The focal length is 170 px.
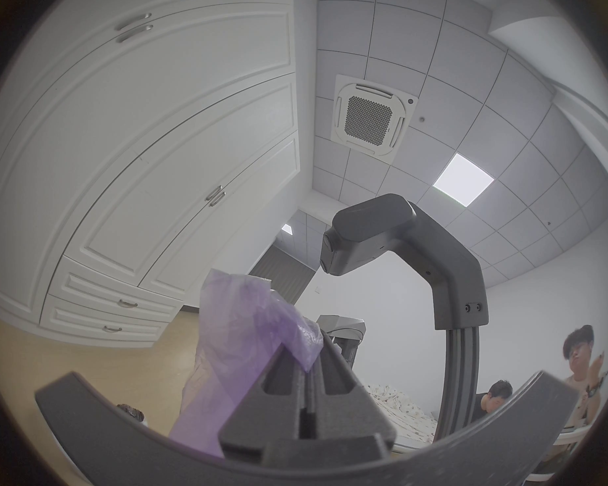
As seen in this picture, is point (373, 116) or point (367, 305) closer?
point (373, 116)

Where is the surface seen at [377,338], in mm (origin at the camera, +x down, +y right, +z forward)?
(1346, 1024, 2102)

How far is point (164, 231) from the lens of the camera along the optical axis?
640 mm

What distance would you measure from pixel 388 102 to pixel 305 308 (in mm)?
2739

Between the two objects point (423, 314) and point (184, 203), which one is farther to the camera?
point (423, 314)

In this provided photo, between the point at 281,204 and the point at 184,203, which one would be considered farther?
the point at 281,204

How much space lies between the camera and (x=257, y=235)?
249.6 centimetres

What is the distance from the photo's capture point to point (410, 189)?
2.059 meters

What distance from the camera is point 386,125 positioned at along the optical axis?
61.16 inches

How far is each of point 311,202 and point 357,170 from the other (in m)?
1.111

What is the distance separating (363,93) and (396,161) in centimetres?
92.3

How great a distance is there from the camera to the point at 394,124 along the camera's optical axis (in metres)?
1.498

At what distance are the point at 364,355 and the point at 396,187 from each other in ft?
7.920

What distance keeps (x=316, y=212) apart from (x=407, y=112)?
213.6 centimetres

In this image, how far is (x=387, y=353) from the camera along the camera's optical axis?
6.484ft

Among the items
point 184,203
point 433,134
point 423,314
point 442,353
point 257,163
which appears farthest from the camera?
point 423,314

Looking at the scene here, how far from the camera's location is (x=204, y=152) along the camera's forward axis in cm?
62.4

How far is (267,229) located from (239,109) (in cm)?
210.3

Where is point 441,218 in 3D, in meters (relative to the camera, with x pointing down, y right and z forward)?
(-0.361, 2.011, 2.050)

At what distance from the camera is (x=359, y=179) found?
2490 millimetres

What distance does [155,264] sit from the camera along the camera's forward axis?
0.662m

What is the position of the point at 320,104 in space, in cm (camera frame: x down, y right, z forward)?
(-179.3, 21.1, 182.8)

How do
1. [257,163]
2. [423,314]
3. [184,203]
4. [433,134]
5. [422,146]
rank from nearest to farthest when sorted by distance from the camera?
[184,203]
[257,163]
[433,134]
[422,146]
[423,314]
